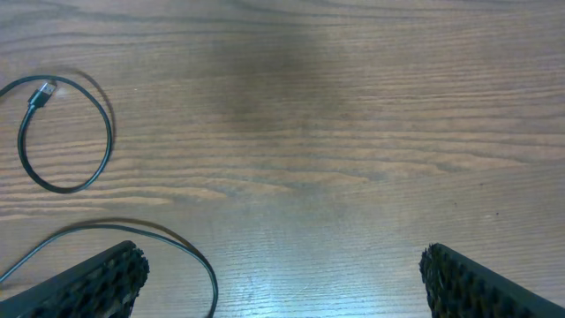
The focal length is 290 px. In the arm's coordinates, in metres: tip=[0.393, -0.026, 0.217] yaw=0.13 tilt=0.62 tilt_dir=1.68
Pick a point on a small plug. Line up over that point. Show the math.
Small plug: at (40, 97)
Where the gripper would land: (279, 223)
Error right in the image: about -0.276 m
Error up in the image: about 0.136 m
Image right, in the arm's axes = (cos(yaw), sin(yaw)) = (cos(0.13), sin(0.13)) = (0.992, 0.130)
Image up, in the arm's axes = (-sin(yaw), cos(yaw)) = (-0.130, 0.992)
Move = error right * image right + error up * image up = -0.276 * (0.992, 0.130) + 0.136 * (-0.130, 0.992) = (-0.291, 0.099) m
Goal = tip + move = (0.393, -0.026) + (-0.291, 0.099) = (0.102, 0.073) m
Distance to move = sqrt((-0.291)^2 + 0.099^2) = 0.307 m
Lined up already (within 0.02 m)? 0.307 >= 0.02, so no
